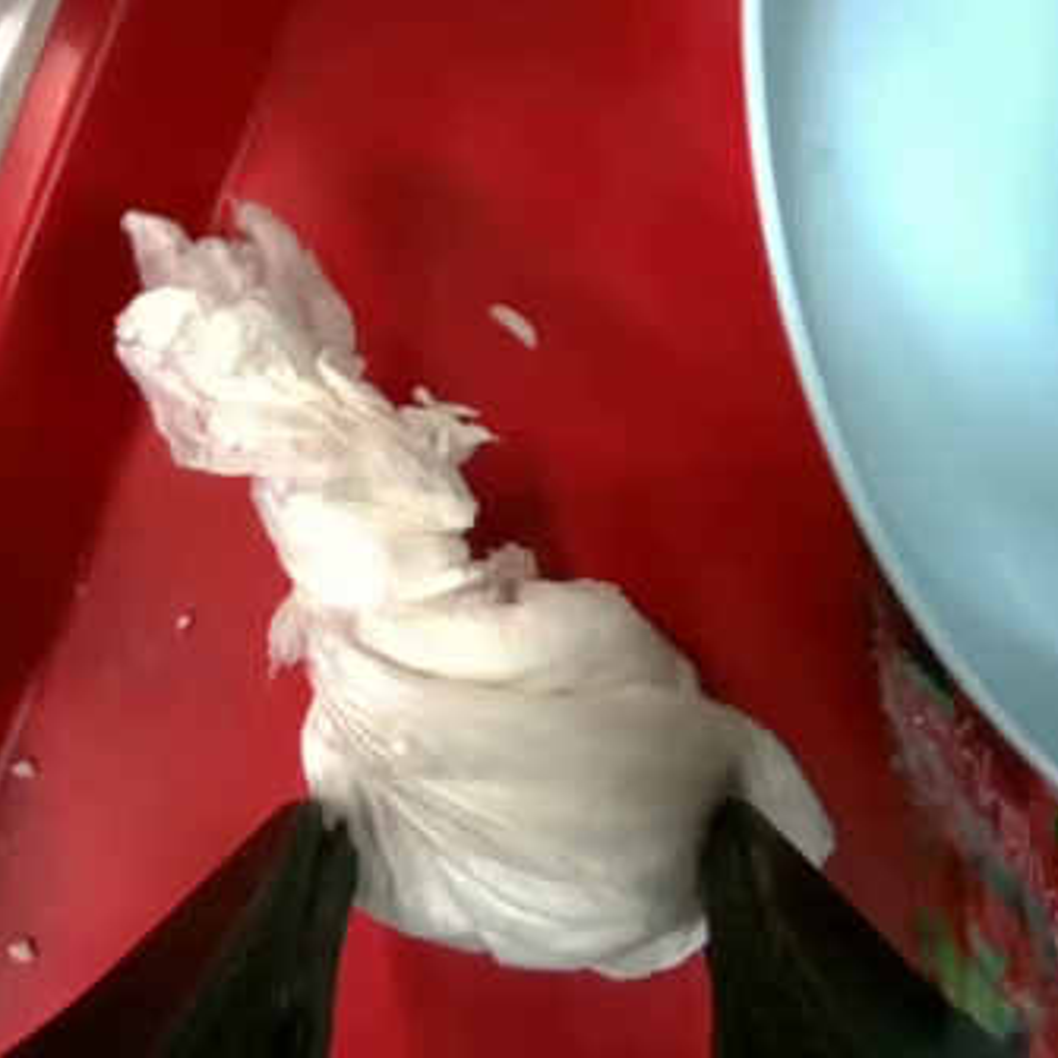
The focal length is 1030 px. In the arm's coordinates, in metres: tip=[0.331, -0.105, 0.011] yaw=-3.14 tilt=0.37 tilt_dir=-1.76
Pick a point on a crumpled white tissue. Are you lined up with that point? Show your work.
Crumpled white tissue: at (459, 709)
Where the gripper would land: (515, 855)
Offset right in the image ≈ -0.006 m
Offset up in the image ≈ 0.015 m
Image right, in the arm's axes = (cos(yaw), sin(yaw)) = (cos(-3.14), sin(-3.14)) = (-1.000, -0.002)
Image up, in the arm's axes = (-sin(yaw), cos(yaw)) = (0.002, -1.000)
Move = offset right · image right + offset up · image up = -0.006 · (-1.000, -0.002) + 0.015 · (0.002, -1.000) = (0.006, -0.015) m
Target = tip + move = (0.331, -0.105) + (0.006, -0.015) = (0.337, -0.120) m
Distance to move = √(0.006² + (-0.015)²) = 0.016 m
Lined up (within 0.02 m)? 0.016 < 0.02, so yes
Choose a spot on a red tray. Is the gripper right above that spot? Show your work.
Red tray: at (557, 178)
Where the gripper would land: (515, 855)
Offset right in the image ≈ 0.004 m
Offset up in the image ≈ 0.065 m
Image right, in the arm's axes = (cos(yaw), sin(yaw)) = (cos(-3.14), sin(-3.14)) = (-1.000, -0.002)
Image up, in the arm's axes = (-sin(yaw), cos(yaw)) = (0.002, -1.000)
Move = offset right · image right + offset up · image up = 0.004 · (-1.000, -0.002) + 0.065 · (0.002, -1.000) = (-0.004, -0.065) m
Target = tip + move = (0.331, -0.105) + (-0.004, -0.065) = (0.327, -0.170) m
Distance to move = √((-0.004)² + (-0.065)²) = 0.065 m
Lined up (within 0.02 m)? 0.065 ≥ 0.02, so no
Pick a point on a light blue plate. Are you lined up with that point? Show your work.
Light blue plate: at (939, 333)
Where the gripper would land: (515, 855)
Offset right in the image ≈ 0.043 m
Offset up in the image ≈ 0.049 m
Image right, in the arm's axes = (cos(yaw), sin(yaw)) = (cos(-3.14), sin(-3.14)) = (-1.000, -0.002)
Image up, in the arm's axes = (-sin(yaw), cos(yaw)) = (0.002, -1.000)
Move = offset right · image right + offset up · image up = 0.043 · (-1.000, -0.002) + 0.049 · (0.002, -1.000) = (-0.043, -0.049) m
Target = tip + move = (0.331, -0.105) + (-0.043, -0.049) = (0.288, -0.154) m
Distance to move = √((-0.043)² + (-0.049)²) = 0.065 m
Lined up (within 0.02 m)? 0.065 ≥ 0.02, so no
